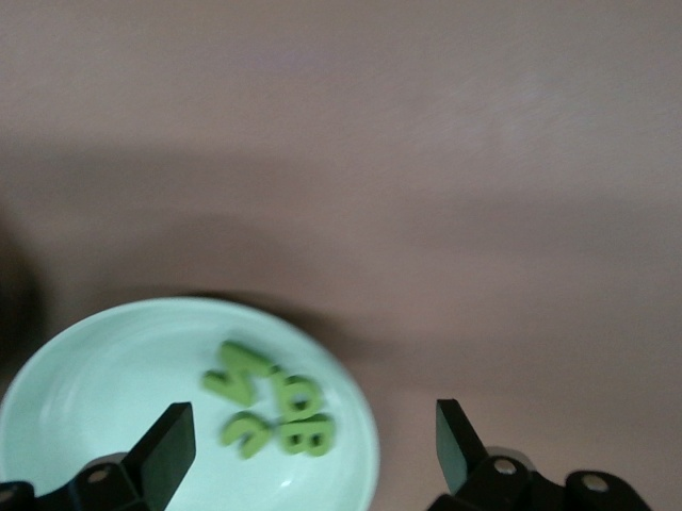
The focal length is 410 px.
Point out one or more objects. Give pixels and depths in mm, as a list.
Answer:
- green plate (64, 373): 213 mm

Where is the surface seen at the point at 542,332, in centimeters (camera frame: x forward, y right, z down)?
(24.2, 11.8, 4.5)

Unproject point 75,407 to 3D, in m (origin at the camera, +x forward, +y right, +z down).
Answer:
(0.225, -0.148, 0.083)

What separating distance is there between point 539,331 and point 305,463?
16.1 cm

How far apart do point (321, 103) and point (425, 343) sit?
0.470 feet

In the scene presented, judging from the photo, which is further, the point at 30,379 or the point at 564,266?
the point at 564,266

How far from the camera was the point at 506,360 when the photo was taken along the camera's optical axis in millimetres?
245

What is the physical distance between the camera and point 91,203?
20.7 cm

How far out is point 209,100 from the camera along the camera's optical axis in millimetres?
198

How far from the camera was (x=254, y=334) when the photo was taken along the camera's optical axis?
0.222 metres

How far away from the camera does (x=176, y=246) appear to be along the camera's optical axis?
21.5 cm

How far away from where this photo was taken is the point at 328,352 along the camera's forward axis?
9.33 inches

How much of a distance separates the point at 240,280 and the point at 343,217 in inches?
2.56

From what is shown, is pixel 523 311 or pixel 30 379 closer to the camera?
pixel 30 379

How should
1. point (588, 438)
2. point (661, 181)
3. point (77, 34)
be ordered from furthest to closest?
point (588, 438)
point (661, 181)
point (77, 34)

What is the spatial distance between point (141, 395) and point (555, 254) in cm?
24.6

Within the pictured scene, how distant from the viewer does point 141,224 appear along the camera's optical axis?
21.1 cm

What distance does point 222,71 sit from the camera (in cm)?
19.5
